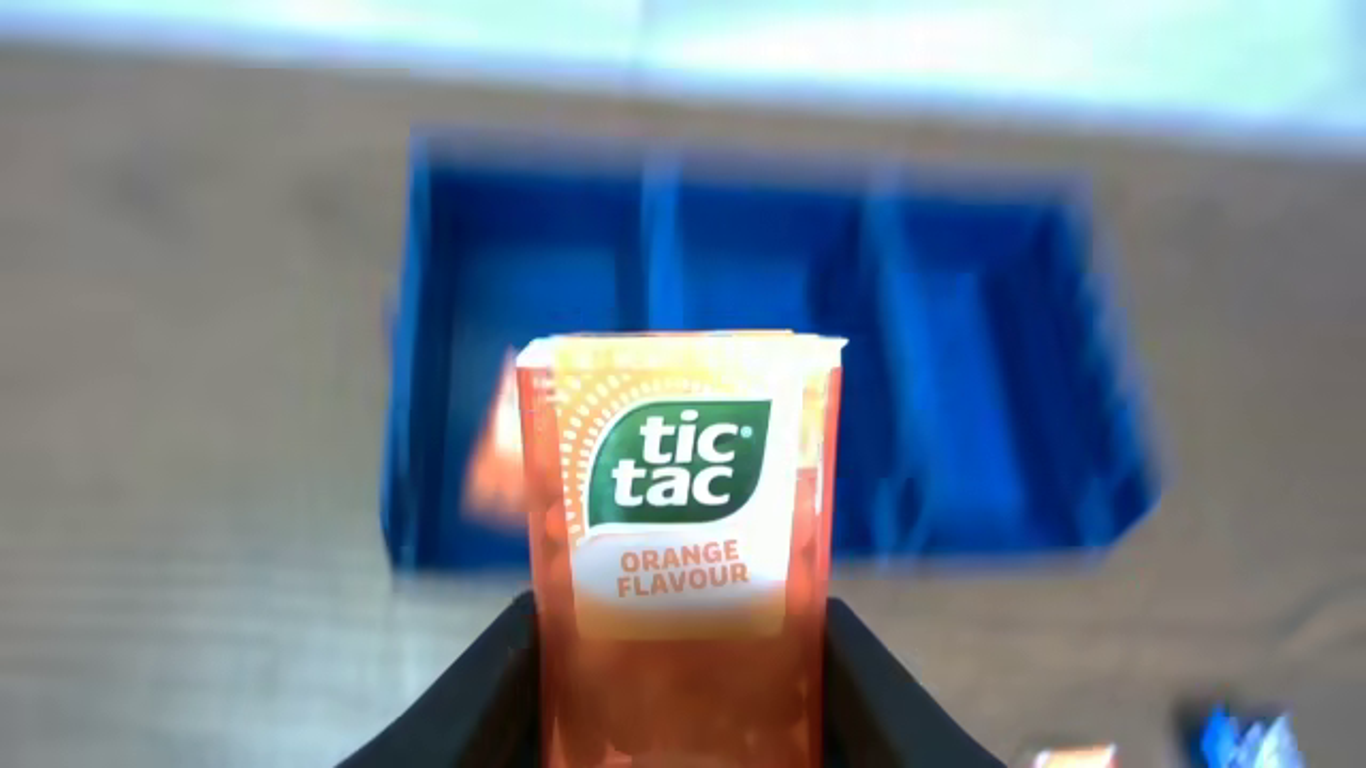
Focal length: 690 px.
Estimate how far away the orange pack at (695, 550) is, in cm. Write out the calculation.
Real span ~ 3.3 cm
Edges: (532, 550), (829, 550)
Span in the image = 829 - 532 = 297 px
Depth = focal length * real span / span in the image = 690 * 3.3 / 297 = 7.7 cm
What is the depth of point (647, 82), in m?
0.400
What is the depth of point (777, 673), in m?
0.077
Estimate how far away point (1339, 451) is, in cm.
39.1
